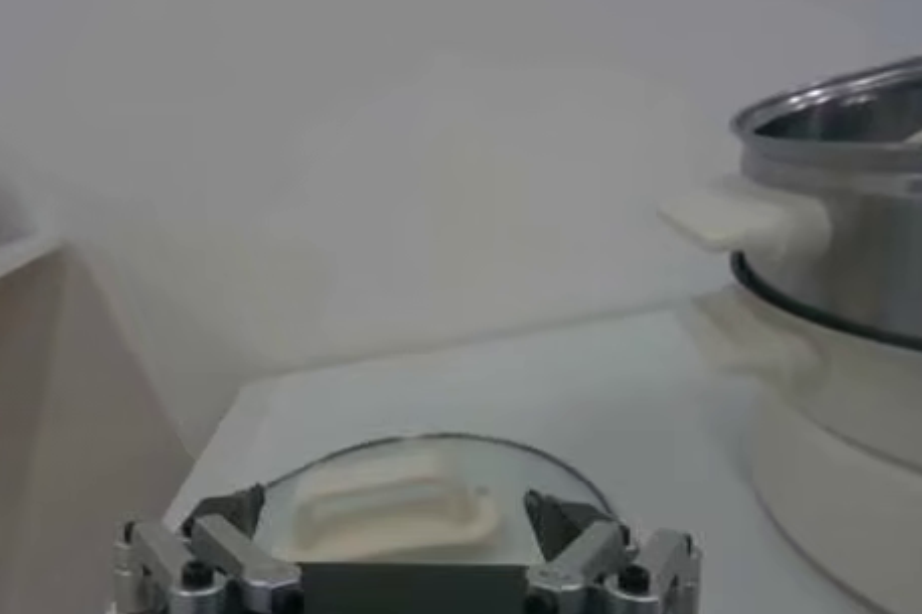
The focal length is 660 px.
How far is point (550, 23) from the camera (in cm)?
58.0
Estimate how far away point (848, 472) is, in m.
0.291
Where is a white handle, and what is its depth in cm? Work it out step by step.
Location: (737, 216)
Endpoints: (661, 206), (829, 224)
Apparent span = sqrt((829 - 661)**2 + (224 - 206)**2) = 169 px
Real span ~ 7.5 cm
Depth = focal length * real span / apparent span = 660 * 7.5 / 169 = 29.3 cm
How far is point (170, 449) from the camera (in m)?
0.811
